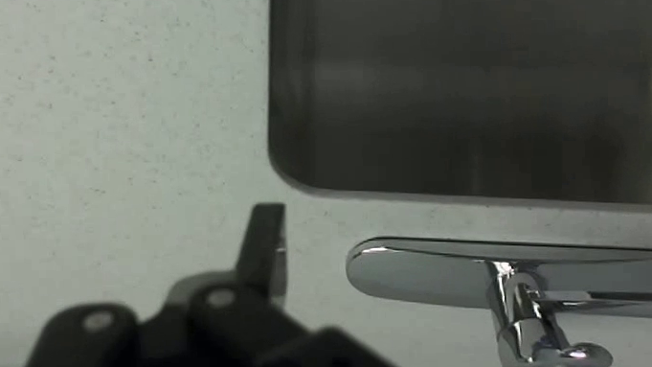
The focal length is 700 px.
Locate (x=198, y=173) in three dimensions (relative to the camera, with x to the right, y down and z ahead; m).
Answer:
(-0.089, -0.007, 0.490)

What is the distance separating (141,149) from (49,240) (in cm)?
12.0

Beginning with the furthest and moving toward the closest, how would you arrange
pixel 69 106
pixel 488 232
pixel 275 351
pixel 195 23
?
1. pixel 488 232
2. pixel 69 106
3. pixel 195 23
4. pixel 275 351

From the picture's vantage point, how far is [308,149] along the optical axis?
0.57 metres

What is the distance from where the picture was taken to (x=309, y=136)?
1.936 feet

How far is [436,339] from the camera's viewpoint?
607 mm

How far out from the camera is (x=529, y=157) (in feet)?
1.93

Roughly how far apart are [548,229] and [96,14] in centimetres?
34.8

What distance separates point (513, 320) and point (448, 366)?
0.15 metres

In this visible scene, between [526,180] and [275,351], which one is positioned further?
[526,180]

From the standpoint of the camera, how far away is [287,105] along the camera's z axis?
1.910 feet

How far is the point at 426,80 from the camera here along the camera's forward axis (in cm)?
61.4

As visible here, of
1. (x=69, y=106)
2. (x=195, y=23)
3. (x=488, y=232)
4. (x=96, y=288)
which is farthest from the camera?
(x=96, y=288)

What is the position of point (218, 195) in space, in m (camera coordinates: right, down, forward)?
(-0.076, 0.008, 0.503)

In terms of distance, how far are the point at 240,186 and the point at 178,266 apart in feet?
0.32

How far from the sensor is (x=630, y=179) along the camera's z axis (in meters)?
0.56

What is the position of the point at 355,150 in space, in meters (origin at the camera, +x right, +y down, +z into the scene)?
(0.025, -0.028, 0.588)

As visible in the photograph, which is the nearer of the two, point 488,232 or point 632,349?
point 488,232

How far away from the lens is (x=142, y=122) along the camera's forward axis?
461 millimetres

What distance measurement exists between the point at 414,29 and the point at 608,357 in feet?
1.02

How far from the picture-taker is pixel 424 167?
56.2 cm

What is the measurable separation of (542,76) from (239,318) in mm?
554

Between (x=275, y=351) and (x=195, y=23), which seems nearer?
(x=275, y=351)
